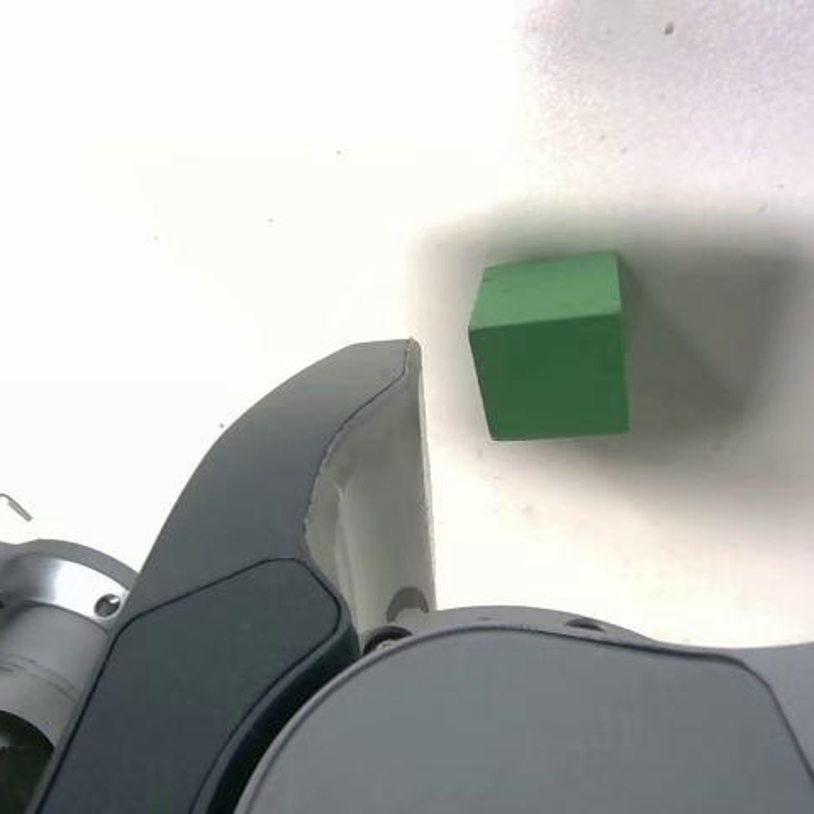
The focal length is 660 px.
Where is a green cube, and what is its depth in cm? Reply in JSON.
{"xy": [551, 346], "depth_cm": 17.5}
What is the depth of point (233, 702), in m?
0.06
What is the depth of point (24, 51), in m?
0.20
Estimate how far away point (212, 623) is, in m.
0.07
